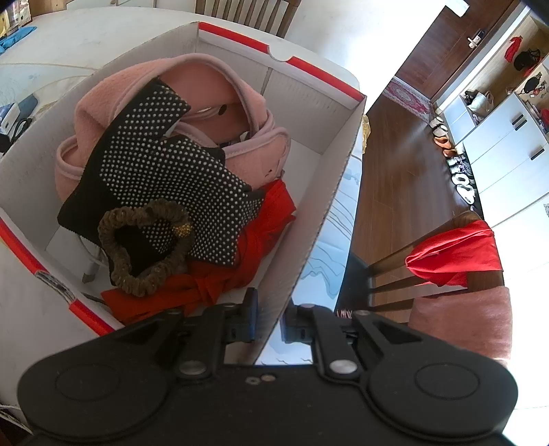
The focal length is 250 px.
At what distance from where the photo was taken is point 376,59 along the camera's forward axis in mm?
917

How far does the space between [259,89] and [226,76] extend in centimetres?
12.4

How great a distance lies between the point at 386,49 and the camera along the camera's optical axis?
0.85 metres

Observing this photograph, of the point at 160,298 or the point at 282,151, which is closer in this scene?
the point at 160,298

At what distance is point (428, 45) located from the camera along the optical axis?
5.569 feet

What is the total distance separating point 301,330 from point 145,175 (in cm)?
12.3

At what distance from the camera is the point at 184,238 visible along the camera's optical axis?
6.65 inches

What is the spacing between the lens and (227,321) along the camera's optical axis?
3.73 inches

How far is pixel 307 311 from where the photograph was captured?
102 mm

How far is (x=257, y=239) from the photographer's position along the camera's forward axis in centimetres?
21.0

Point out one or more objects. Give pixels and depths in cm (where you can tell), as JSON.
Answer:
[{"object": "red cloth", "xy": [240, 270]}, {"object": "red garment", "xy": [452, 257], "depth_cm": 38.3}, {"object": "black dotted glove", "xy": [171, 164], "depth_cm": 14.2}, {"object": "brown scrunchie", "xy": [144, 240], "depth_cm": 15.8}]

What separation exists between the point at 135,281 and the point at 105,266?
2.67 inches

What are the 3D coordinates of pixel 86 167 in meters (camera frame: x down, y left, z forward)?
(-0.041, 0.113, 0.125)

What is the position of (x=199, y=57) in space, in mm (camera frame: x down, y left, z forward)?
(-116, 46, 134)

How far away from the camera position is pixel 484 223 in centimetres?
34.0

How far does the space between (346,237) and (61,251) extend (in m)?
0.30

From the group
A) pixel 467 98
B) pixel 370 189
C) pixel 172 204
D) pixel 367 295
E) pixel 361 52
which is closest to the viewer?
pixel 172 204

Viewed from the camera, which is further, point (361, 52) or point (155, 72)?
point (361, 52)
